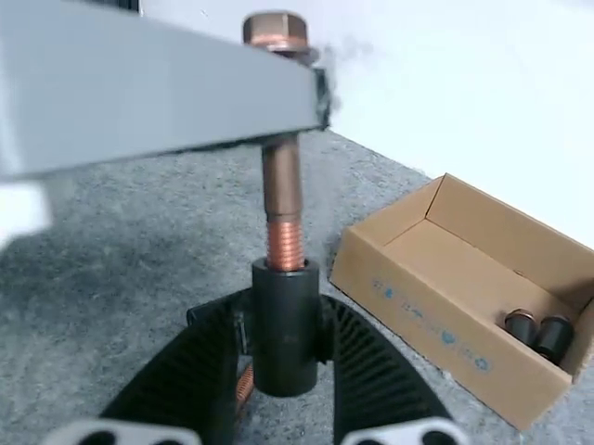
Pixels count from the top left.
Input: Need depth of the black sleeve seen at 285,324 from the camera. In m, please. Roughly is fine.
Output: Estimated at 0.11 meters.
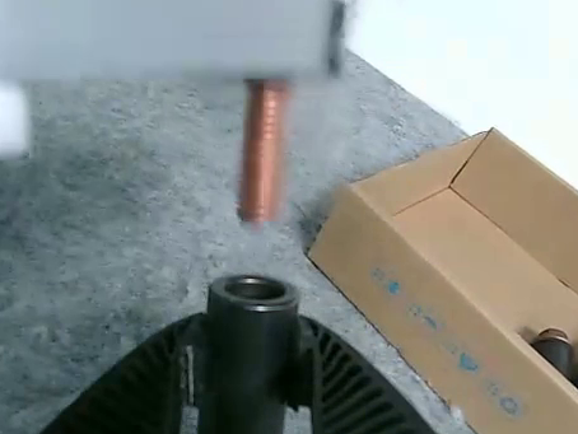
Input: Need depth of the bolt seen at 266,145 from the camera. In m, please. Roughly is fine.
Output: Estimated at 0.11 meters.
